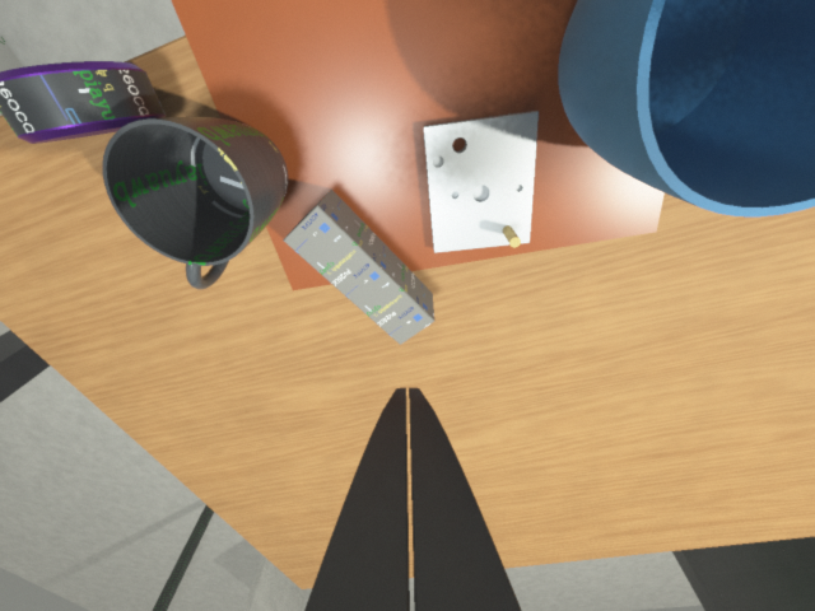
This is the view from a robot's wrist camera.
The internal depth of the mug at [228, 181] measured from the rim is 9.3 cm.
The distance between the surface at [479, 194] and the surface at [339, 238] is 12.6 cm.
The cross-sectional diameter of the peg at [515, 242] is 0.9 cm.
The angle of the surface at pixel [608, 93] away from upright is 1 deg.
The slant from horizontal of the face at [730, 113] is 78 deg.
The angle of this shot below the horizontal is 58 deg.
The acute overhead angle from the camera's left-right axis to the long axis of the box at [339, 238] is 48 deg.
